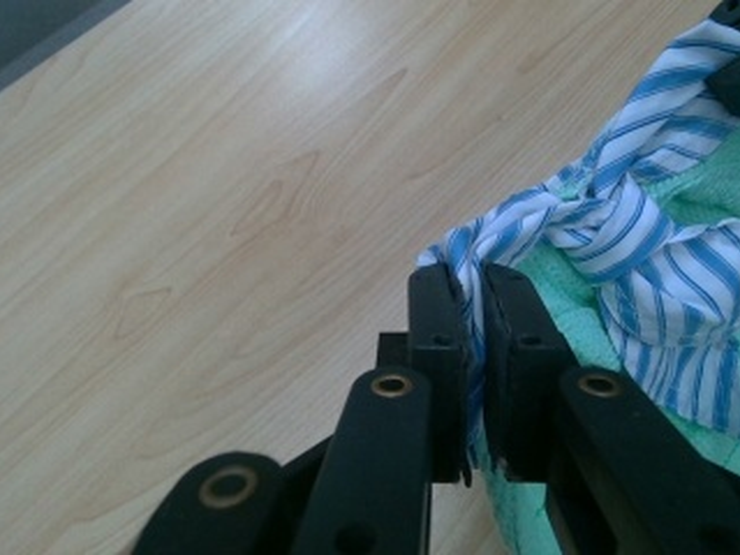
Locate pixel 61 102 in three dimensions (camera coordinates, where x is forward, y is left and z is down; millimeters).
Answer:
(298, 175, -100)

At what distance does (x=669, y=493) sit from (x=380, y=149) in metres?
0.225

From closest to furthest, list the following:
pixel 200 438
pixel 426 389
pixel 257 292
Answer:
1. pixel 426 389
2. pixel 200 438
3. pixel 257 292

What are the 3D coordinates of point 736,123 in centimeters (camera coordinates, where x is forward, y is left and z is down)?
(11.0, -8.6, -3.6)

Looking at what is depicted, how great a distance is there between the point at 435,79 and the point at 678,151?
18.0 centimetres

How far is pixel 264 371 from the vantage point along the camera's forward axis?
8.41 inches

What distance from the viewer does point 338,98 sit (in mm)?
272

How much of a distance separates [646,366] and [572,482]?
0.067m

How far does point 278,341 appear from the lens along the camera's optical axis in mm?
218

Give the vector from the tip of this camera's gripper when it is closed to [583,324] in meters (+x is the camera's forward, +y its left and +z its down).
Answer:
(0.002, -0.030, 0.005)

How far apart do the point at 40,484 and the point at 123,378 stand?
0.159 ft

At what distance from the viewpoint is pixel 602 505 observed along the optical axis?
0.178 feet

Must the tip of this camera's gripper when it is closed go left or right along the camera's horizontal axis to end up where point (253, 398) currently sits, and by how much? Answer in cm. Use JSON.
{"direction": "left", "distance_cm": 6.7}

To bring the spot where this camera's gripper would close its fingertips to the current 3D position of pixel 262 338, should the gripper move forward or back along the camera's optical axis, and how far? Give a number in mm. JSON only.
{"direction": "forward", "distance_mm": 109}

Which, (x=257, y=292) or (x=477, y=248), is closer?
(x=477, y=248)

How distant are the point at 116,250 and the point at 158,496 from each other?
0.116 m

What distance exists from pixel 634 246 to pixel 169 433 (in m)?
0.187

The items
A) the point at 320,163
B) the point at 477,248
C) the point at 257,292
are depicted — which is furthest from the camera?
the point at 320,163

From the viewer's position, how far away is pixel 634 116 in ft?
0.325

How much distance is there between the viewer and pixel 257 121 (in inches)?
10.73

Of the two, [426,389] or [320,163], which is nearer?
[426,389]

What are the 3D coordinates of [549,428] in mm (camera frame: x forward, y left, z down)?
(73, -27, 23)

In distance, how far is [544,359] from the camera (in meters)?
0.071

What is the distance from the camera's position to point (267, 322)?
0.730ft

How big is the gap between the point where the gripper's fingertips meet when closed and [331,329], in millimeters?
113

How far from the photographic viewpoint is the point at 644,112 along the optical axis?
9.9cm

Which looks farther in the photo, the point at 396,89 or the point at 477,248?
the point at 396,89
